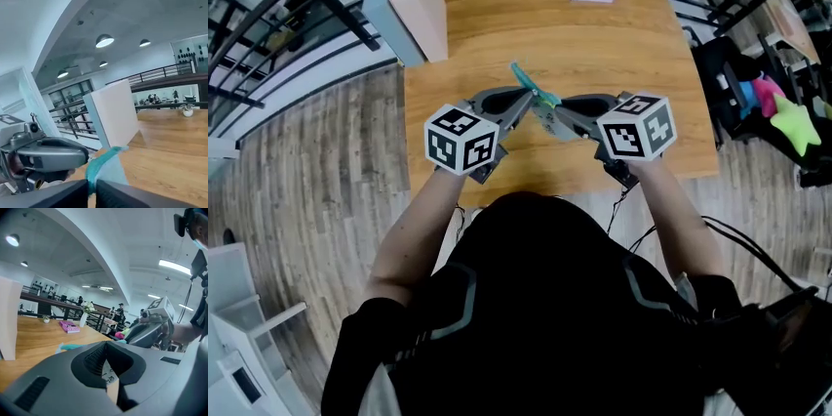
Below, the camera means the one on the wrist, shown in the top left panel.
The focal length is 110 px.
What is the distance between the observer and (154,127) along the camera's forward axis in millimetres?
615

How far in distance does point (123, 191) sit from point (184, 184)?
34.1cm

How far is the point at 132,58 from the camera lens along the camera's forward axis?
18.738ft

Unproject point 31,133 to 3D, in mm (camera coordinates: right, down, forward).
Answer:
(-132, 49, 164)

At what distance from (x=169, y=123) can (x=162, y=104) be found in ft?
1.157

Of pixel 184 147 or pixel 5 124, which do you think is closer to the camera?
pixel 5 124

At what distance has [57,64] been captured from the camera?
4.617 metres

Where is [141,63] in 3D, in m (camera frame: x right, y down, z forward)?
(1.961, -2.158, 5.599)

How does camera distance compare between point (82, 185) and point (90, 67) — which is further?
point (90, 67)

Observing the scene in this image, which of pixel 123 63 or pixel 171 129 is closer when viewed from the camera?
pixel 171 129

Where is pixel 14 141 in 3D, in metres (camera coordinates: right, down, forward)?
(-0.139, 0.052, 0.128)

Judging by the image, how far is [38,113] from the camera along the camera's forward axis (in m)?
2.863

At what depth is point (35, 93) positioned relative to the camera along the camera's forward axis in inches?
96.72

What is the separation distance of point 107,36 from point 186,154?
3.005 m

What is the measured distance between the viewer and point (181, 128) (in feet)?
1.667

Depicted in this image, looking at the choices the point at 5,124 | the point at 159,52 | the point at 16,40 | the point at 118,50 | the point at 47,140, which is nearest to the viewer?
the point at 5,124

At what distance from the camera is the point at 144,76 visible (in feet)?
18.767

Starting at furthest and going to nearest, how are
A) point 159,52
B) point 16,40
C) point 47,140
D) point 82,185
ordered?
point 159,52 → point 16,40 → point 47,140 → point 82,185

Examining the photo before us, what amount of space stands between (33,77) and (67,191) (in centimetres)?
336.3

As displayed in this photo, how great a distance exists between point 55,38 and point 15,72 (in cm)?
156.2

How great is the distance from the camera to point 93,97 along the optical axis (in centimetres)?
46.3

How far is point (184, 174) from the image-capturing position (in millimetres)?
268

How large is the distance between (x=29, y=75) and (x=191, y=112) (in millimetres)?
3067
